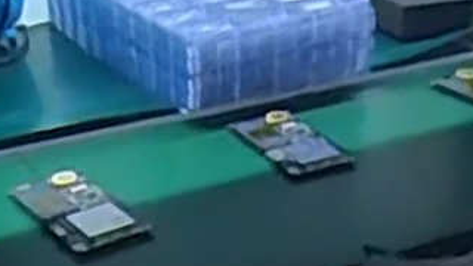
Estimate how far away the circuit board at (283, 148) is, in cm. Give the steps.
Opposite edges: (228, 125), (353, 161)
True size: about 11.5 cm
Size in the image = sqrt((353 - 228)^2 + (161 - 125)^2) = 130 px
Focal length: about 1000 px
Depth = focal length * true size / size in the image = 1000 * 11.5 / 130 = 88.5 cm
